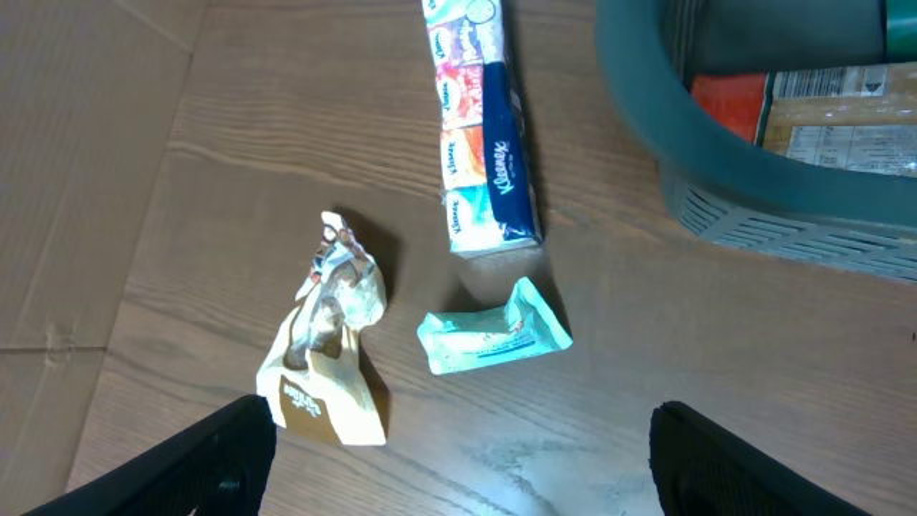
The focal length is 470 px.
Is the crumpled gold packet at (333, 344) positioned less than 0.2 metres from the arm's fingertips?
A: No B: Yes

A: No

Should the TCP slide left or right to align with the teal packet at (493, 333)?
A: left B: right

B: right

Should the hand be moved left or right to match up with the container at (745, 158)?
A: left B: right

B: right

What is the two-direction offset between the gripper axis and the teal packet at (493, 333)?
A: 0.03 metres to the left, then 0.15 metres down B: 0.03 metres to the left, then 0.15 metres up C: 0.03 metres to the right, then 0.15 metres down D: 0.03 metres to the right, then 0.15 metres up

C: 0.03 metres to the right, then 0.15 metres down

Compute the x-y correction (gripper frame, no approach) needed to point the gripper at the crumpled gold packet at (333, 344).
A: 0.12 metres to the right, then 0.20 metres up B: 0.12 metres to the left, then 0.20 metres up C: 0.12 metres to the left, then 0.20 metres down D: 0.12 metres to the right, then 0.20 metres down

C: 0.12 metres to the left, then 0.20 metres down

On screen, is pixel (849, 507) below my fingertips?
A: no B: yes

B: yes

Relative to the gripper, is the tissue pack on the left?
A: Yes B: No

B: No

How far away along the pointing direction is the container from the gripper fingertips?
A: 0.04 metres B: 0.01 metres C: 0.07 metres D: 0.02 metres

C: 0.07 metres

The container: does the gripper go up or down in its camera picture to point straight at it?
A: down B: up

B: up

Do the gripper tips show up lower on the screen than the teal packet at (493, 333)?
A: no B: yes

B: yes

